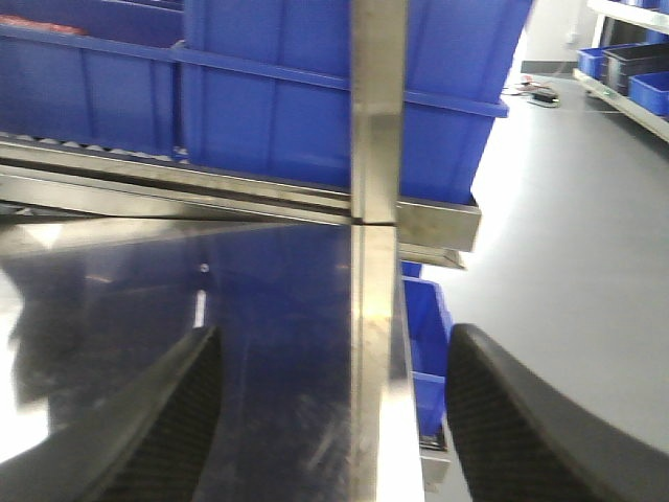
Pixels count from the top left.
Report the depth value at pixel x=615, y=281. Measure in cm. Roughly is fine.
203 centimetres.

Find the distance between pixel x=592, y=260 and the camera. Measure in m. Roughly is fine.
2.17 metres.

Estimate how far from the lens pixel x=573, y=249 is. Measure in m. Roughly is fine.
2.25 metres.

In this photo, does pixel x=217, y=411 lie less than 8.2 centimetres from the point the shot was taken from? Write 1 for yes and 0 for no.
0

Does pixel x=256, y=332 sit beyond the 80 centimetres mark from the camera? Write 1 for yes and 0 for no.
0

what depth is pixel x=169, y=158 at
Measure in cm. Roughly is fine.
84 centimetres.

